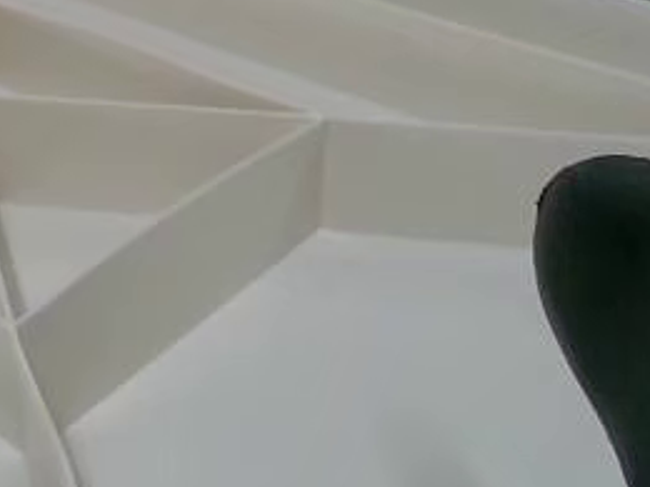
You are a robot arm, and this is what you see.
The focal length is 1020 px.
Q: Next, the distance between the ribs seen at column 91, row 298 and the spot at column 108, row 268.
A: I get 0.6 centimeters.
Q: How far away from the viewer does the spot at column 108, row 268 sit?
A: 18.0 centimeters, roughly.
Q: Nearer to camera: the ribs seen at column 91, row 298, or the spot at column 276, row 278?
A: The ribs seen at column 91, row 298.
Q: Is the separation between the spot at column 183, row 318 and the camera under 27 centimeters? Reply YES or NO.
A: YES
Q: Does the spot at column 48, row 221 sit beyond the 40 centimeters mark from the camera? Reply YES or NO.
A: NO
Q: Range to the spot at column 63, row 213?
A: I'd estimate 23.2 centimeters.
